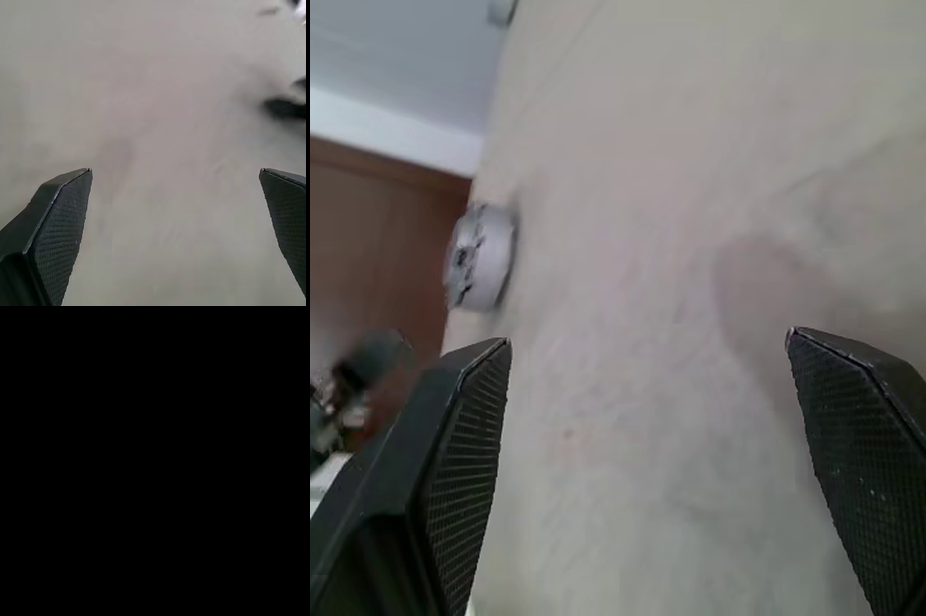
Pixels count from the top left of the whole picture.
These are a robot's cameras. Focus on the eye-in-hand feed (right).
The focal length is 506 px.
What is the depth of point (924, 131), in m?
0.098
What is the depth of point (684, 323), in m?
0.164
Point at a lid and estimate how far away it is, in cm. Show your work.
Position in the image: (481, 257)
Edge pixels: (447, 252), (511, 263)
Span in the image = √((511 - 447)² + (263 - 252)²) = 65 px
True span ≈ 5.3 cm
Depth = focal length × true span / span in the image = 506 × 5.3 / 65 = 41.3 cm
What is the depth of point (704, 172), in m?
0.169
